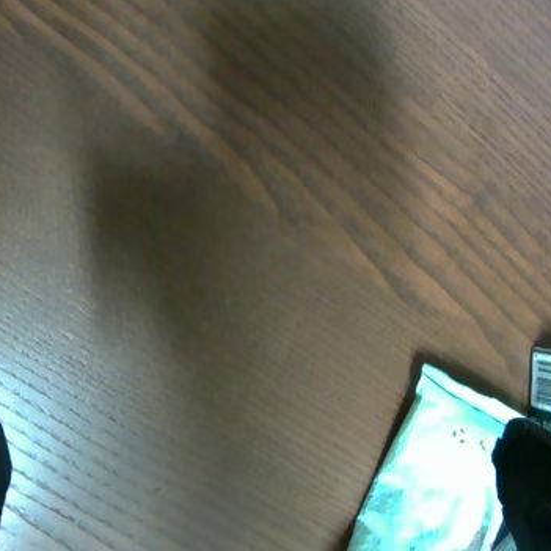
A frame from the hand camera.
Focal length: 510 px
1. In the gripper's frame of reference, is the pale green packet up or down from the jaws' axis, and how much?
down 134 mm
2. Suppose you drive the end effector forward by 100 mm. Would you still come up short of the barcode seen at (545, 393)?
yes
3. Robot self-check: advance 60 mm in gripper direction; still short of the pale green packet?
yes
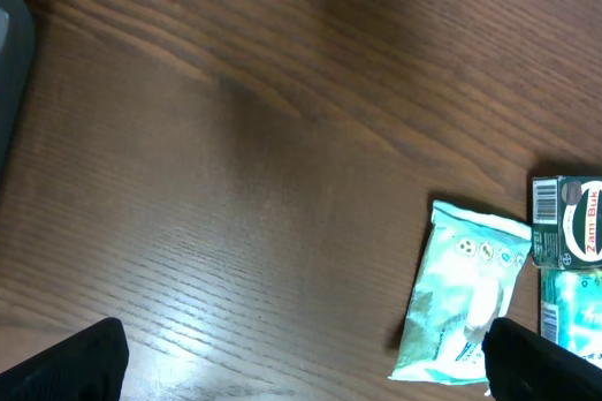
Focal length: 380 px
4. Suppose you drive the end effector forward by 380 mm. Would you still come up short of the barcode seen at (543, 186)?
no
5. Robot self-check: advance 70 mm in gripper direction; still short of the pale green packet seen at (479, 243)?
yes
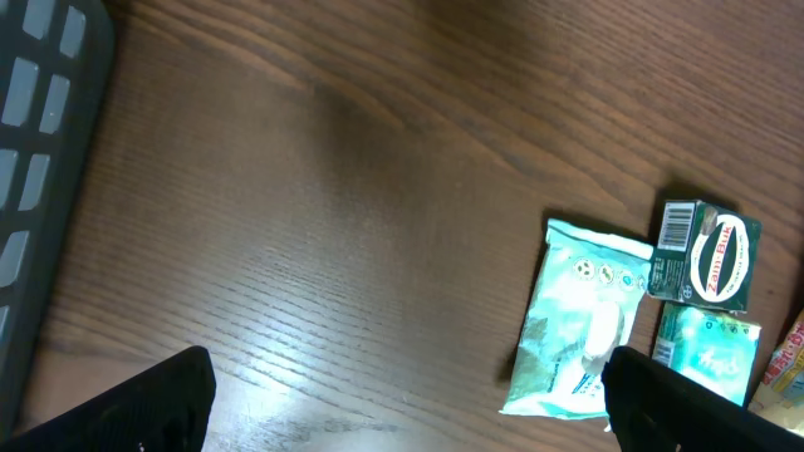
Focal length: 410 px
6. Suppose you drive the end effector forward by 60 mm. Would you still come up short of the snack bag seen at (707, 343)?
yes
7. Robot self-check: advance 300 mm in gripper direction; still short of the barcode seen at (676, 224)?
no
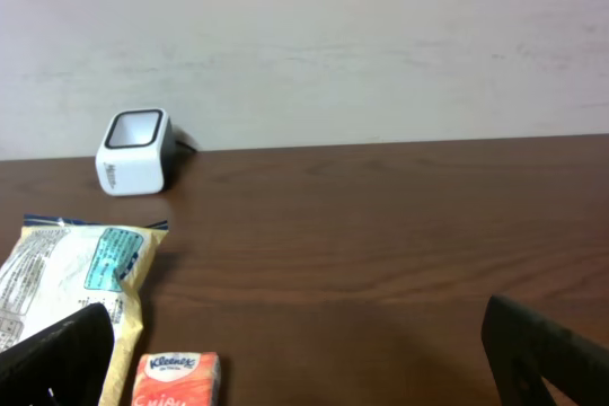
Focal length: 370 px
8. Suppose you drive the end effector forward by 38 mm. Would you still come up short of the orange tissue pack?
yes
